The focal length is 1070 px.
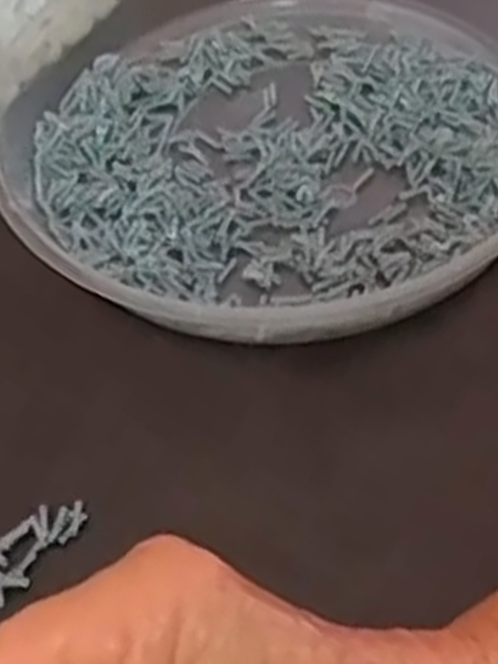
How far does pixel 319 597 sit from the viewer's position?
1.083 feet

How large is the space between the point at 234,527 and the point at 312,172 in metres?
0.158

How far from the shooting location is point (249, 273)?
40.7 cm

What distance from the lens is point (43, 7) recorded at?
0.519m

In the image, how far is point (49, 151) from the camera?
45.5 cm

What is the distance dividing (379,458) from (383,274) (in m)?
0.077

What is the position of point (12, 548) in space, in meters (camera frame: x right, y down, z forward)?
(-0.075, 0.069, 0.352)

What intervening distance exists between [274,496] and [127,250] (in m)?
0.122

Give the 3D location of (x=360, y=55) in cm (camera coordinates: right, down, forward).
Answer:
(5.0, -12.4, 47.3)

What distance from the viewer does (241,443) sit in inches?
14.26

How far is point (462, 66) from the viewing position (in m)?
0.460

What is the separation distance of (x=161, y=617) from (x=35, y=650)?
2.6 cm

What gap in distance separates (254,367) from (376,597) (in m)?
0.095

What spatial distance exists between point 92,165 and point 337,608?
0.714 feet

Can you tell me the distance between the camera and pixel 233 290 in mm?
403

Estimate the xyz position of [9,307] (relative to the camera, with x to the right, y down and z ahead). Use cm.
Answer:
(-8.9, -0.9, 41.3)

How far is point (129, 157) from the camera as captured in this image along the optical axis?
1.493 ft

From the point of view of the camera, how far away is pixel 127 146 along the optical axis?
45.8 centimetres
